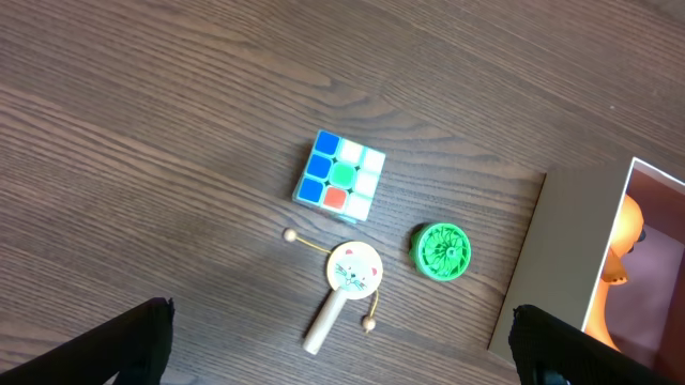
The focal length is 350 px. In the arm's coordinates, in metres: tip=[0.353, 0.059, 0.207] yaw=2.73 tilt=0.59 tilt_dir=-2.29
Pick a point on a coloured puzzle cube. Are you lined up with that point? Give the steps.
Coloured puzzle cube: at (340, 175)
Where the gripper would land: (294, 257)
Offset right in the picture ≈ 0.030 m
Offset up in the picture ≈ 0.064 m
Picture right, in the arm's axes = (cos(yaw), sin(yaw)) = (cos(2.73), sin(2.73)) = (-0.916, 0.400)
Picture up, in the arm's axes = (-sin(yaw), cos(yaw)) = (-0.400, -0.916)
Move = offset right · picture right + offset up · picture up = 0.030 · (-0.916, 0.400) + 0.064 · (-0.400, -0.916) = (-0.053, -0.047) m
Goal = tip + move = (0.353, 0.059) + (-0.053, -0.047) = (0.300, 0.012) m
Length of the move = √((-0.053)² + (-0.047)²) = 0.071 m
Lined up (within 0.02 m)? 0.071 ≥ 0.02, so no
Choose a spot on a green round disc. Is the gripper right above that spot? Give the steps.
Green round disc: at (441, 246)
Where the gripper would land: (294, 257)
Offset right in the picture ≈ 0.128 m
Offset up in the picture ≈ 0.010 m
Picture right, in the arm's axes = (cos(yaw), sin(yaw)) = (cos(2.73), sin(2.73)) = (-0.916, 0.400)
Picture up, in the arm's axes = (-sin(yaw), cos(yaw)) = (-0.400, -0.916)
Move = offset right · picture right + offset up · picture up = 0.128 · (-0.916, 0.400) + 0.010 · (-0.400, -0.916) = (-0.121, 0.042) m
Goal = tip + move = (0.353, 0.059) + (-0.121, 0.042) = (0.232, 0.101) m
Length of the move = √((-0.121)² + 0.042²) = 0.128 m
Lined up (within 0.02 m)? 0.128 ≥ 0.02, so no
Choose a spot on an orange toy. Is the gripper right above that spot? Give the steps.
Orange toy: at (626, 233)
Where the gripper would land: (294, 257)
Offset right in the picture ≈ 0.282 m
Offset up in the picture ≈ 0.023 m
Picture right, in the arm's axes = (cos(yaw), sin(yaw)) = (cos(2.73), sin(2.73)) = (-0.916, 0.400)
Picture up, in the arm's axes = (-sin(yaw), cos(yaw)) = (-0.400, -0.916)
Move = offset right · picture right + offset up · picture up = 0.282 · (-0.916, 0.400) + 0.023 · (-0.400, -0.916) = (-0.268, 0.092) m
Goal = tip + move = (0.353, 0.059) + (-0.268, 0.092) = (0.085, 0.151) m
Length of the move = √((-0.268)² + 0.092²) = 0.283 m
Lined up (within 0.02 m)? 0.283 ≥ 0.02, so no
